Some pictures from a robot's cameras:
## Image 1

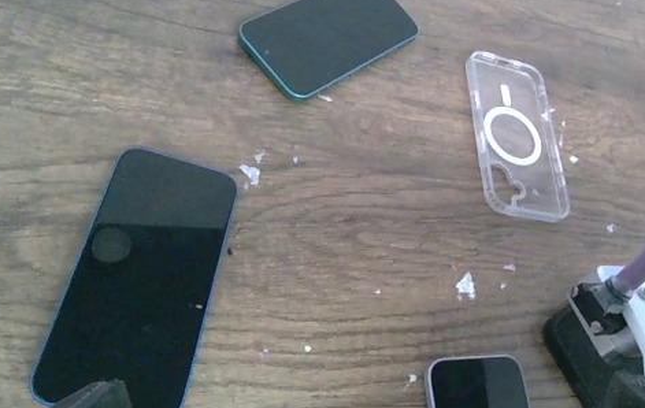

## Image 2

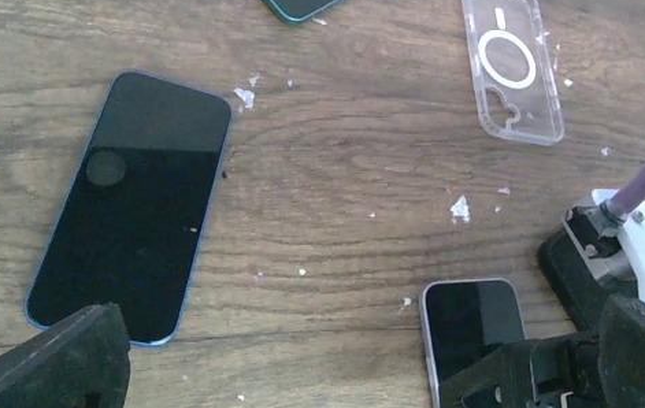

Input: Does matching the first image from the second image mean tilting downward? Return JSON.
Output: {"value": "no"}
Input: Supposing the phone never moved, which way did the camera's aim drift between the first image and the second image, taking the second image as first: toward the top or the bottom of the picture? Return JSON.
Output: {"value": "the top"}
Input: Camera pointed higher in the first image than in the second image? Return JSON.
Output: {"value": "yes"}
